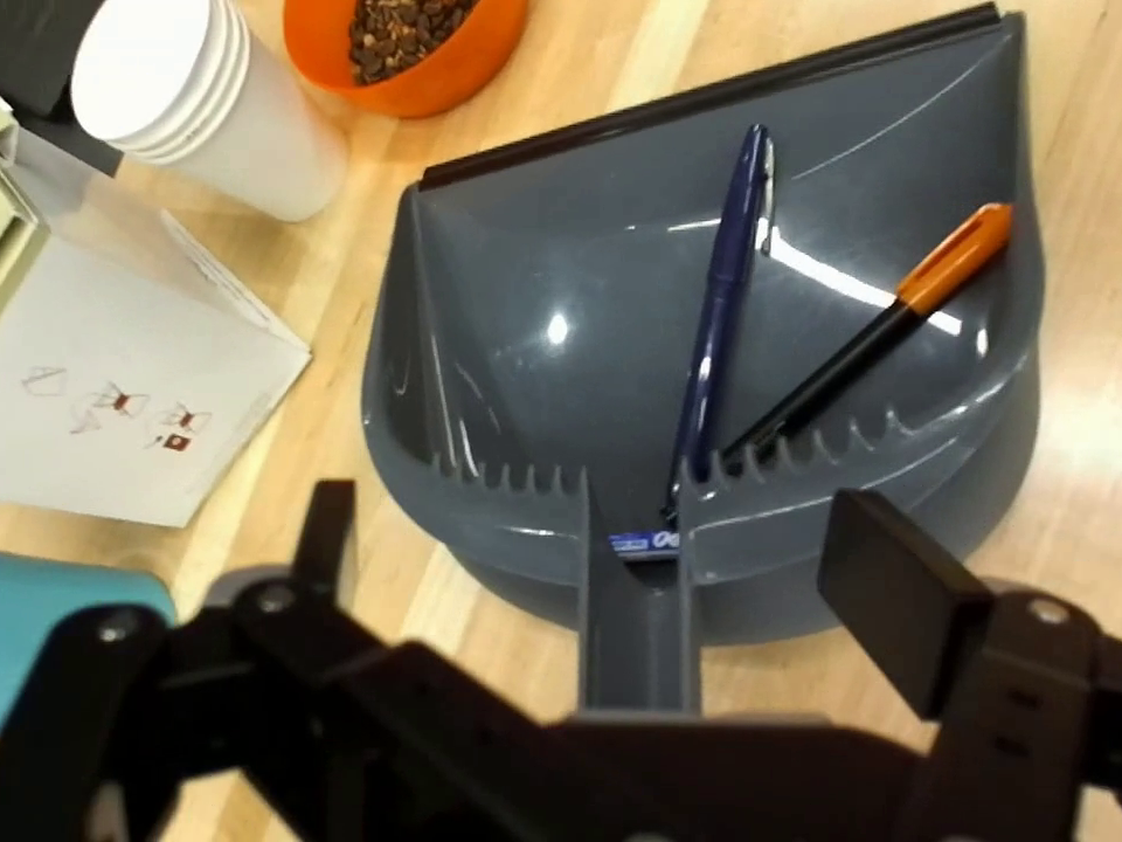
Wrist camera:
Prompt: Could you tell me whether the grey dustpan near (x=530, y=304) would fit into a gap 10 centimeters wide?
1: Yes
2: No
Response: 2

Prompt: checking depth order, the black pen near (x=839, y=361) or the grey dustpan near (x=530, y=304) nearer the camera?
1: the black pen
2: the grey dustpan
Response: 1

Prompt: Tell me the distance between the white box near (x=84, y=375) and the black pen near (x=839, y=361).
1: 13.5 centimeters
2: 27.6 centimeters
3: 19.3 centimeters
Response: 2

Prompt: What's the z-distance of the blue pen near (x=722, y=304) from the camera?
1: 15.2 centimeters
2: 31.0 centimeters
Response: 2

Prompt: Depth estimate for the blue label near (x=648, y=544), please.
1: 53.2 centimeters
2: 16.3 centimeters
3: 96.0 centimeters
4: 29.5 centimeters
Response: 4

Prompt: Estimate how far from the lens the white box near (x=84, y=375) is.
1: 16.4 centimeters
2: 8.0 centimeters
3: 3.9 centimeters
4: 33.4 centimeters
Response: 4

